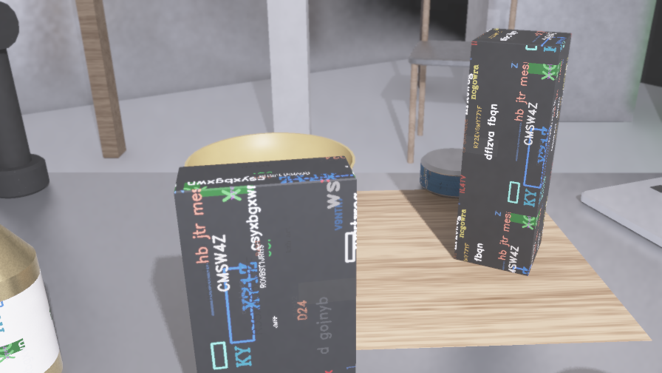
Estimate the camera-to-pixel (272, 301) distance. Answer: around 13.5 inches
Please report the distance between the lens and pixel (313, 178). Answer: around 12.6 inches
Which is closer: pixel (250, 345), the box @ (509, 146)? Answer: pixel (250, 345)
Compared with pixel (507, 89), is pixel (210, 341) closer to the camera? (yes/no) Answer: yes
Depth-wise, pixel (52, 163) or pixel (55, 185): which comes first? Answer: pixel (55, 185)
